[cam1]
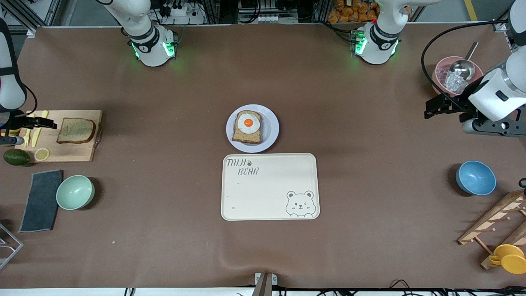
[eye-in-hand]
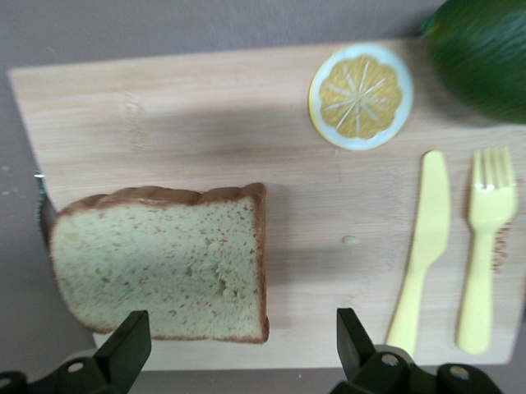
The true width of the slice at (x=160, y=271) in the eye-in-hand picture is 5.6 inches.
